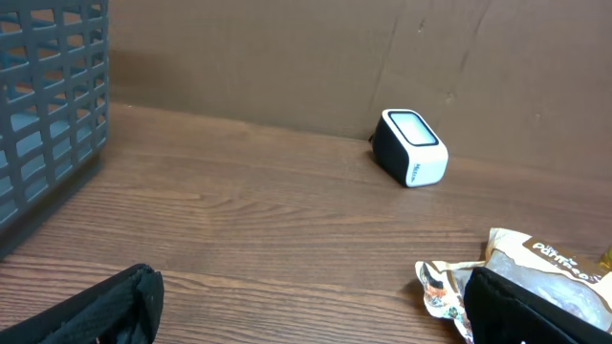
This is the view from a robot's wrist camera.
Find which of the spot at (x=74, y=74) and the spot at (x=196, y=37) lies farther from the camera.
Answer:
spot at (x=196, y=37)
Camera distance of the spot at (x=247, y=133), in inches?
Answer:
22
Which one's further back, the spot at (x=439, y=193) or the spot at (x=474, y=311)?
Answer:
spot at (x=439, y=193)
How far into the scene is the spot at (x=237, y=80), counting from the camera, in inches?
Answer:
22
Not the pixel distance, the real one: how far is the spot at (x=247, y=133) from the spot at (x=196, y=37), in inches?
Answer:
7
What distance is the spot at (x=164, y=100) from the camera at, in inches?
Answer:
23
